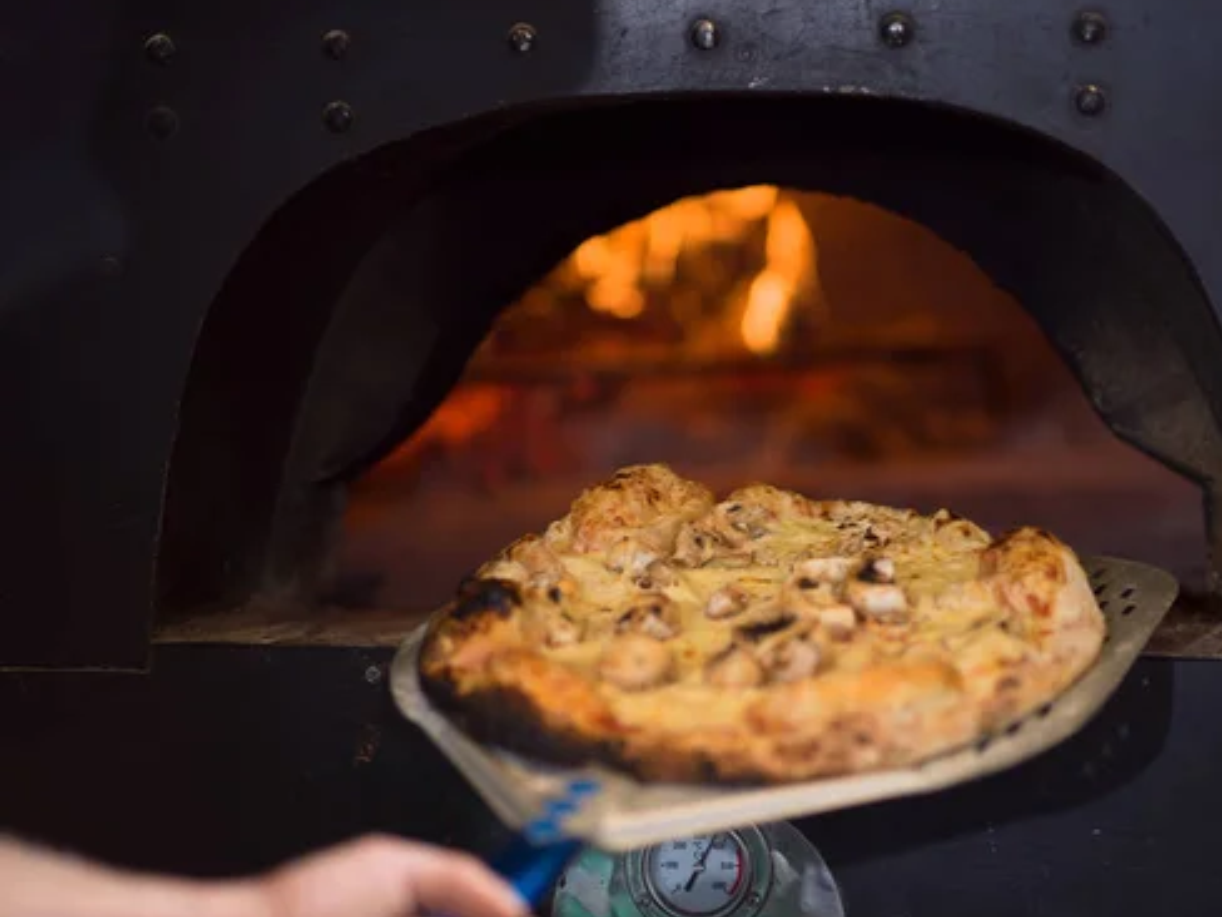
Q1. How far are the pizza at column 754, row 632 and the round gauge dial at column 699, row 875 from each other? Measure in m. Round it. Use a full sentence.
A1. The estimated distance from the round gauge dial at column 699, row 875 to the pizza at column 754, row 632 is 0.18 metres.

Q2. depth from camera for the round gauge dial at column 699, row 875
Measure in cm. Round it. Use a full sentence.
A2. The range from the camera to the round gauge dial at column 699, row 875 is 128 centimetres.

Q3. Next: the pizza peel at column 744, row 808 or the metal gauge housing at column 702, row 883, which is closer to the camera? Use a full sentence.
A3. In the comparison between the pizza peel at column 744, row 808 and the metal gauge housing at column 702, row 883, the closer to the camera is the pizza peel.

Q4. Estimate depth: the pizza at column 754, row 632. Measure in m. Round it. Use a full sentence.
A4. The estimated depth of the pizza at column 754, row 632 from the camera is 1.15 metres.

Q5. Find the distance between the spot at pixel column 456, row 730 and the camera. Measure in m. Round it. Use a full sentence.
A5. Seen from the camera, the spot at pixel column 456, row 730 lies at a depth of 1.12 metres.

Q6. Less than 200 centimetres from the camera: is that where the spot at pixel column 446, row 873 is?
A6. Yes.

